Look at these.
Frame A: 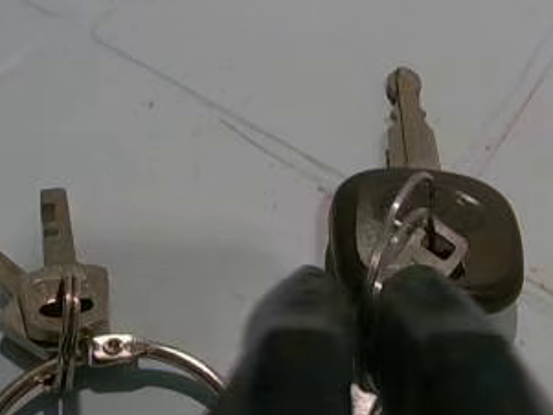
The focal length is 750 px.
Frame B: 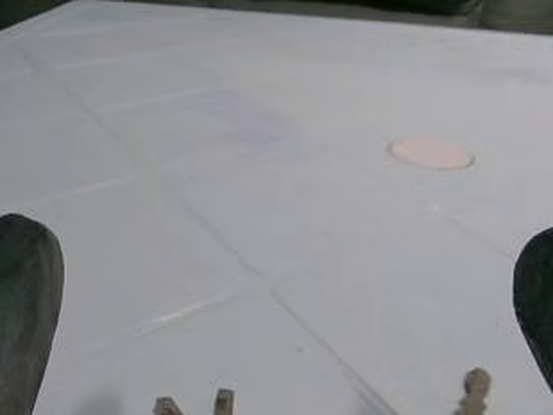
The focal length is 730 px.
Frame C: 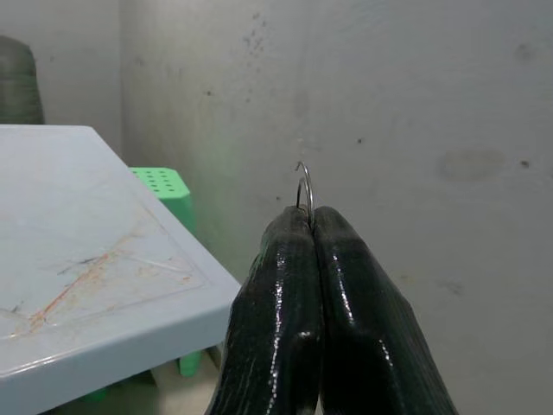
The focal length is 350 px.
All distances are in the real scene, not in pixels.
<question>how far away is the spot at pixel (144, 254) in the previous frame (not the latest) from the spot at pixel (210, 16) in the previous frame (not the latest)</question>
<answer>0.521 meters.</answer>
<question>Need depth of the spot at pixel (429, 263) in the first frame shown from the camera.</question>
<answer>0.126 meters.</answer>
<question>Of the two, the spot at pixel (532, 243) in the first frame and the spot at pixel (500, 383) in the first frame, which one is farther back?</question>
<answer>The spot at pixel (532, 243) in the first frame.</answer>
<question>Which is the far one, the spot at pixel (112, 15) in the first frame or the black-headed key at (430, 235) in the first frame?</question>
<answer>The spot at pixel (112, 15) in the first frame.</answer>
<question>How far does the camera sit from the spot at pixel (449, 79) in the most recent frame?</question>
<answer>0.448 meters.</answer>
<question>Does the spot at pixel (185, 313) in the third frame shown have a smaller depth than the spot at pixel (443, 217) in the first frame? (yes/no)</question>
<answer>No.</answer>
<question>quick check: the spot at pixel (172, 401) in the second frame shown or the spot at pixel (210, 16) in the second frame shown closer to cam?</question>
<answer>The spot at pixel (172, 401) in the second frame shown.</answer>
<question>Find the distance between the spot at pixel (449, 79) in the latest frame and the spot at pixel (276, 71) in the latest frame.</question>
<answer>0.394 meters.</answer>
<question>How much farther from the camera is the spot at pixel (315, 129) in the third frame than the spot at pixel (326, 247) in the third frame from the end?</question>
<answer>0.536 meters.</answer>
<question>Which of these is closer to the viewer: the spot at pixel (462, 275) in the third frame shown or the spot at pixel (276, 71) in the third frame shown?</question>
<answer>The spot at pixel (462, 275) in the third frame shown.</answer>
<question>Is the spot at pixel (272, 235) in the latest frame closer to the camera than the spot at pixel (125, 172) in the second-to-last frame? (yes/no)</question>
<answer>Yes.</answer>
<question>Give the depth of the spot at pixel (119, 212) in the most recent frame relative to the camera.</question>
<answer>0.455 meters.</answer>
